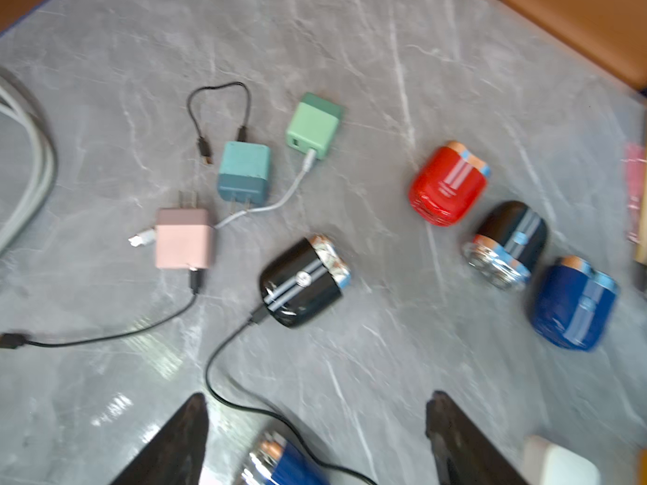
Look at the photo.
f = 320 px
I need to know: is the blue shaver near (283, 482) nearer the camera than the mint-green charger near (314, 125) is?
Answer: Yes.
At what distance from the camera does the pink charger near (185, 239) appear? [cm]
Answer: 24.7 cm.
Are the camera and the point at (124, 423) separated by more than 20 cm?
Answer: Yes.
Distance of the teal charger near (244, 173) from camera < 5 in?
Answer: No.
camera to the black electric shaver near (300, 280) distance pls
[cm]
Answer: 24.5 cm.
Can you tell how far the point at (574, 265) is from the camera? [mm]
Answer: 273 mm.
